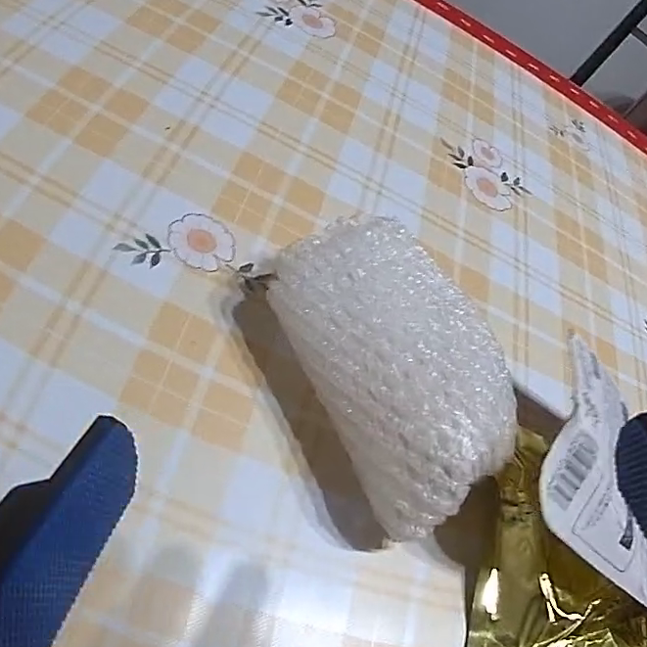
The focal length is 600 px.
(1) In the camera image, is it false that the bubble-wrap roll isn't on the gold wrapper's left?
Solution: yes
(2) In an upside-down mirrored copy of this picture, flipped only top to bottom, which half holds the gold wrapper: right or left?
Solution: right
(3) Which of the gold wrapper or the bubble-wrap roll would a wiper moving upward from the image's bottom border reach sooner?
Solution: the gold wrapper
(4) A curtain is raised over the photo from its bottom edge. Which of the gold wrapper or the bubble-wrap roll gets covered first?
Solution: the gold wrapper
